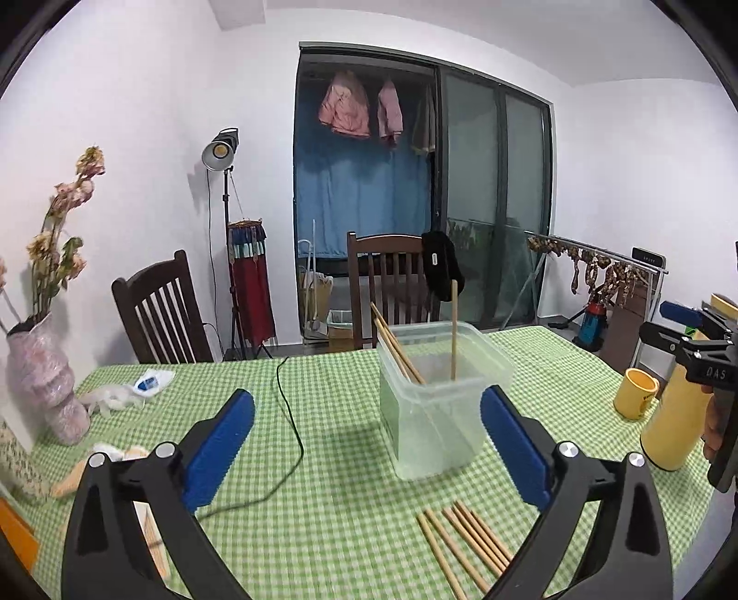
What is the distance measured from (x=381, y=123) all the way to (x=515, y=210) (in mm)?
1448

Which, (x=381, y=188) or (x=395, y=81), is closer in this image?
(x=395, y=81)

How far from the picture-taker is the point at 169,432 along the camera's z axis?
38.2cm

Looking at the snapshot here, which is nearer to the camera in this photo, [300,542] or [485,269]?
[300,542]

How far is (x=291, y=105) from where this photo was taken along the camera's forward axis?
4.780ft

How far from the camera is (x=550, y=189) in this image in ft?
7.070

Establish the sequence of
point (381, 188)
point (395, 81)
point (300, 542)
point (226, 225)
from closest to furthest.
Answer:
point (300, 542)
point (226, 225)
point (395, 81)
point (381, 188)

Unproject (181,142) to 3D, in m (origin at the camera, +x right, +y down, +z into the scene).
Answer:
(-0.964, -0.886, 1.056)

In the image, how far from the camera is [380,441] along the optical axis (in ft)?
1.373

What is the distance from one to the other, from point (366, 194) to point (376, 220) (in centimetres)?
32.9

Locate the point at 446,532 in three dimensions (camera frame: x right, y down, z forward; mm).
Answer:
(99, 270, 257)

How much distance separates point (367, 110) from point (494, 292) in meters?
2.128

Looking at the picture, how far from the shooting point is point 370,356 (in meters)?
0.670

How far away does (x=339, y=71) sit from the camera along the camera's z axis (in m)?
1.890

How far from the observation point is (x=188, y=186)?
1249mm

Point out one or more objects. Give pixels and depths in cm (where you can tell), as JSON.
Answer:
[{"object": "yellow mug", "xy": [637, 393]}, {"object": "container", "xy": [432, 432], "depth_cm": 31.0}, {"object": "black cable", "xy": [291, 418]}, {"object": "tall yellow cylinder", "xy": [674, 425]}]

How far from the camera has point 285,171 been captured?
1.614m

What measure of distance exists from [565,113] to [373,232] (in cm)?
263.5
